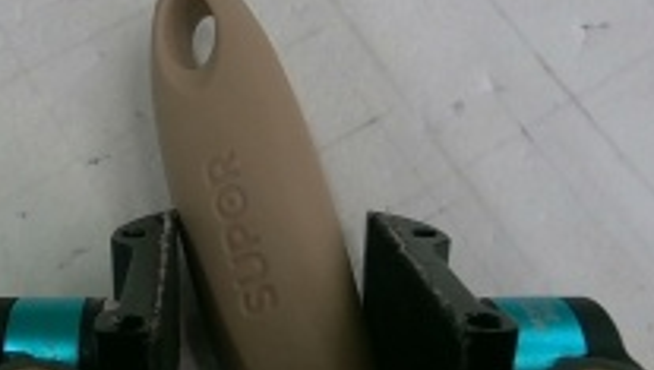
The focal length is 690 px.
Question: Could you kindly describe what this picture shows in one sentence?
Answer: A brownish-beige handle embossed with the word SUPOR lies between two black gripper jaws, above a pale, marked surface.

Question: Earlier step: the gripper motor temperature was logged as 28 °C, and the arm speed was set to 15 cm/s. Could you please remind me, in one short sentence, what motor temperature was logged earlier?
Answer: The logged motor temperature was 28 °C.

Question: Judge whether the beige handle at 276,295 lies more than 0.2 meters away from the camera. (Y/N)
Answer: N

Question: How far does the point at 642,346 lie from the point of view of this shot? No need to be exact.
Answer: Approximately 0.12 meters

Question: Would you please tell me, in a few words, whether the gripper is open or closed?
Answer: It is open.

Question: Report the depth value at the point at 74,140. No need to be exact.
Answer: Approximately 0.11 meters

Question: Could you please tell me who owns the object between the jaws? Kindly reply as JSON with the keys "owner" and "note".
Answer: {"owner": null, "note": "I'm sorry, the photo can't show who owns it."}

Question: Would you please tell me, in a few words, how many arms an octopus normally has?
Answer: Eight arms.

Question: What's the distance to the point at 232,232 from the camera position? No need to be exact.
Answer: Approximately 0.09 meters

